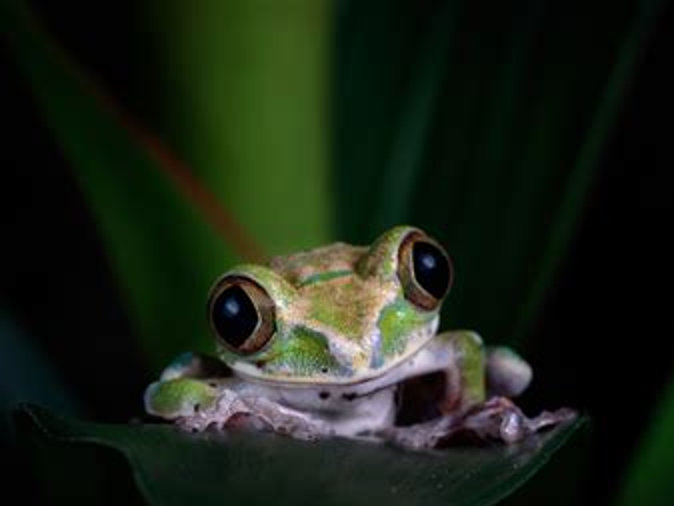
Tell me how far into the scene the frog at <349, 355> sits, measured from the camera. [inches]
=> 4.7 inches from the camera.
